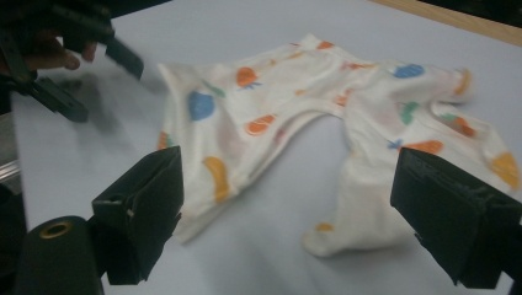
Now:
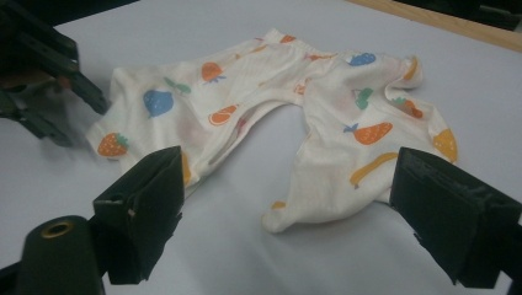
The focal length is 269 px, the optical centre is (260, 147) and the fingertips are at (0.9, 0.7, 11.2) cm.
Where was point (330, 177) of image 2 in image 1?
[377, 199]
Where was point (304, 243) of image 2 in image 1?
[350, 270]
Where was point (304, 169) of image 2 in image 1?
[350, 189]
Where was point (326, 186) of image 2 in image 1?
[374, 209]
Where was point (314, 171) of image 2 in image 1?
[360, 192]
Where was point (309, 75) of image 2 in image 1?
[350, 85]
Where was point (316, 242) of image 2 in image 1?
[363, 268]
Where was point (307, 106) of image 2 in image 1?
[349, 119]
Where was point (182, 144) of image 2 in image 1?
[221, 154]
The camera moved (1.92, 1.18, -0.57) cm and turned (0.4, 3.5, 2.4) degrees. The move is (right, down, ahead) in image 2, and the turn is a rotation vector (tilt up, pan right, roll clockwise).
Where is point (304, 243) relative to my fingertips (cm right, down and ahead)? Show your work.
Same point in image 1: (350, 270)
Lens distortion: small
Without the rotation = (350, 270) rotated by (-0.4, -3.5, -2.4) degrees = (337, 266)
Shift in x = 337 - 304 = 33 px
Pixels from centre = 337 - 260 = 77 px
Depth = (focal length · move right - pixels from centre · move ahead) / shift = (269 · 1.92 - 77 · (-0.57)) / 33 = (516.48 - (-43.89)) / 33 = 560.37 / 33 = 17.0 cm
Right of the camera = (x - centre x) · depth / focal length = (304 - 260) · 17.0 / 269 = 2.8 cm
Down from the camera = (y - centre y) · depth / focal length = (243 - 147) · 17.0 / 269 = 6.1 cm
Offset = (right, down, depth) - fingertips = (2.8, 6.1, 17.0) - (0.9, 0.7, 11.2) = (1.9, 5.4, 5.8) cm
Between the fingers? no
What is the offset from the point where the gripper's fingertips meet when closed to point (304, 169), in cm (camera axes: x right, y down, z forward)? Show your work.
Same point in image 1: (350, 189)
Lens distortion: small
Without the rotation = (350, 189) rotated by (-0.4, -3.5, -2.4) degrees = (334, 187)
Shift in x = 334 - 304 = 30 px
Pixels from centre = 334 - 260 = 74 px
Depth = (focal length · move right - pixels from centre · move ahead) / shift = (269 · 1.92 - 74 · (-0.57)) / 30 = (516.48 - (-42.18)) / 30 = 558.66 / 30 = 18.6 cm
Right of the camera = (x - centre x) · depth / focal length = (304 - 260) · 18.6 / 269 = 3.0 cm
Down from the camera = (y - centre y) · depth / focal length = (169 - 147) · 18.6 / 269 = 1.5 cm
Offset = (right, down, depth) - fingertips = (3.0, 1.5, 18.6) - (0.9, 0.7, 11.2) = (2.1, 0.8, 7.4) cm
Between the fingers? no
